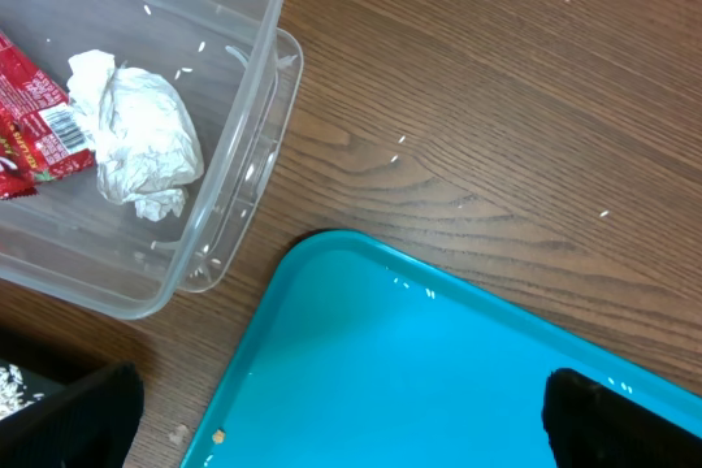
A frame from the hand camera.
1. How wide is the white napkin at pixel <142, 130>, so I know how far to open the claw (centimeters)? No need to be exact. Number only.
6
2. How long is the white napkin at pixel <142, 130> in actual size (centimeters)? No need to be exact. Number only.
10
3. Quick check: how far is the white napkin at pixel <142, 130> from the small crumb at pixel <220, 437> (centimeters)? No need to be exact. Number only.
22
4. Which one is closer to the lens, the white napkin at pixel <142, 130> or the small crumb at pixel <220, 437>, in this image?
white napkin
